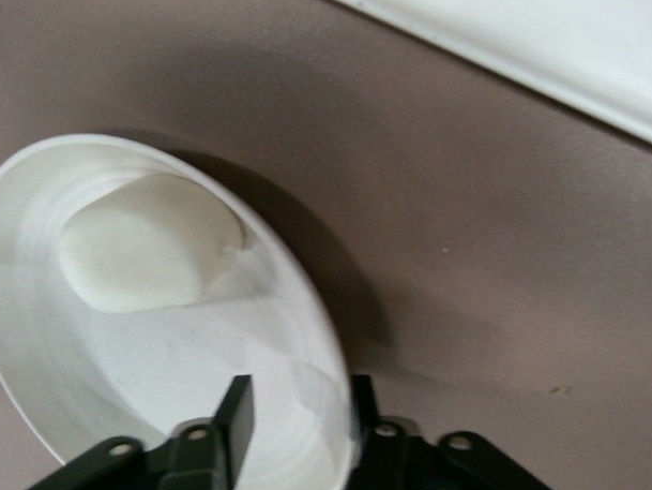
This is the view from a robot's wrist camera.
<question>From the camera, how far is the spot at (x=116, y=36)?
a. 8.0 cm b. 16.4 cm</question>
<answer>b. 16.4 cm</answer>
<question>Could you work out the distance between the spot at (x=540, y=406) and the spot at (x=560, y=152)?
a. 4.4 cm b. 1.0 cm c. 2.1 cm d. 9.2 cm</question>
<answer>d. 9.2 cm</answer>
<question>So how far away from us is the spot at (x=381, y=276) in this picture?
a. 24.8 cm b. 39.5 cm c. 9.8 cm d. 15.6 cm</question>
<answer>d. 15.6 cm</answer>
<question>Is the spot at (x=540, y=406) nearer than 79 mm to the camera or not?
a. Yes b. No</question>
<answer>b. No</answer>
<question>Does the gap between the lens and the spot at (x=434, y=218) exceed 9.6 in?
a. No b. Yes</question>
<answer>a. No</answer>
